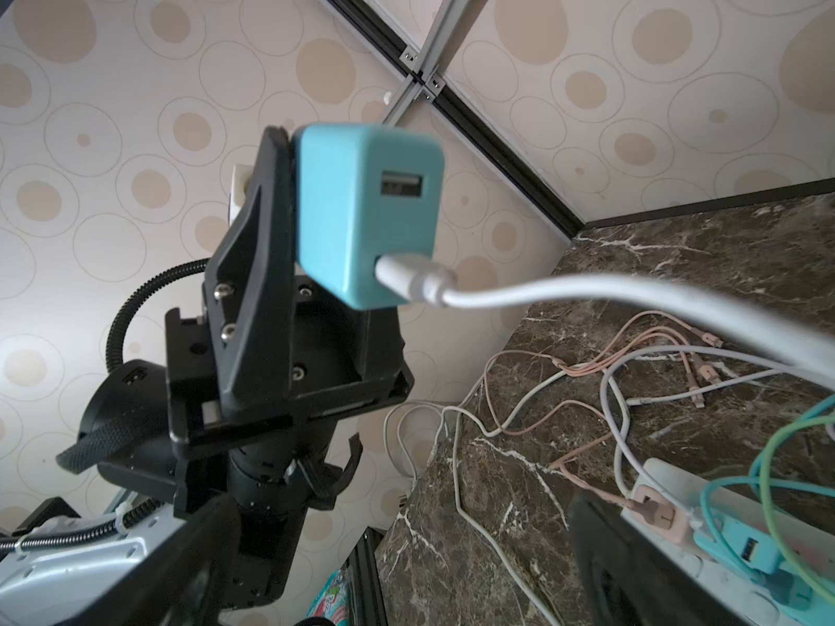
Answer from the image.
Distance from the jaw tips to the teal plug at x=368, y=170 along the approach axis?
1.9 centimetres.
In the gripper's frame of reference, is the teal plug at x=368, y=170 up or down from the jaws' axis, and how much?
Up: 7.8 centimetres.
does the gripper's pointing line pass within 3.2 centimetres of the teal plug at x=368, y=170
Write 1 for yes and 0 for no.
0
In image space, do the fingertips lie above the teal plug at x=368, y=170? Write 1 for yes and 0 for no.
0.
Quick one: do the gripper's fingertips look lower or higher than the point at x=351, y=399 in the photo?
Lower.
